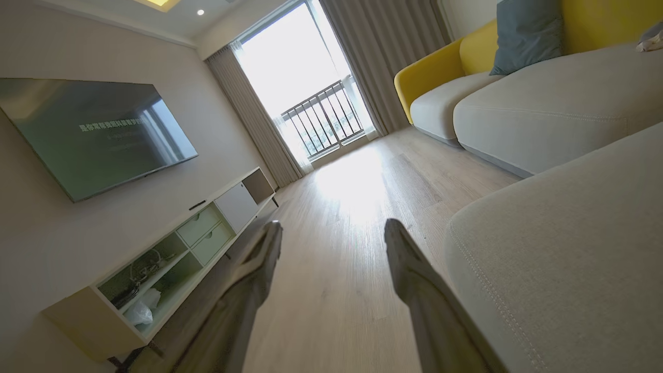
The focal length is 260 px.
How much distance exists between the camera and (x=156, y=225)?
1720 millimetres

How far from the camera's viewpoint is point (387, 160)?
87.95 inches

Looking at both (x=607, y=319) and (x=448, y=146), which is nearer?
(x=607, y=319)

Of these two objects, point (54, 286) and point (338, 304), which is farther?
point (54, 286)

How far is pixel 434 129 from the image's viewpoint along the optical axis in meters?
1.814

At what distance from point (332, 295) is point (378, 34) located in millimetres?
3084

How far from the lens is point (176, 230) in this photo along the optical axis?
4.710 ft

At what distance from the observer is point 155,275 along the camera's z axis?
1.271m

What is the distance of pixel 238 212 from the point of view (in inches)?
77.45

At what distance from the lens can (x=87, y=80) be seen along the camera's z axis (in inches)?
65.61

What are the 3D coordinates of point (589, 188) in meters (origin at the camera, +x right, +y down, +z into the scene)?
(0.366, 0.003, 0.352)

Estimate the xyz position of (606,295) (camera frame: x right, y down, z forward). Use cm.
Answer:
(26.3, 10.4, 23.3)

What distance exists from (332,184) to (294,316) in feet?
5.035

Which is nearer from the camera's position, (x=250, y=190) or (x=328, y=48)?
(x=250, y=190)

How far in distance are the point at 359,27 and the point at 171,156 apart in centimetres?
254.0

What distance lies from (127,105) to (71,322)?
4.878 feet

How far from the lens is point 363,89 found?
3.232 metres

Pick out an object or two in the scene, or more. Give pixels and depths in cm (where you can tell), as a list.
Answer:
- seat [570, 248]: 29.5 cm
- low TV cabinet [171, 254]: 143.9 cm
- balcony window [311, 98]
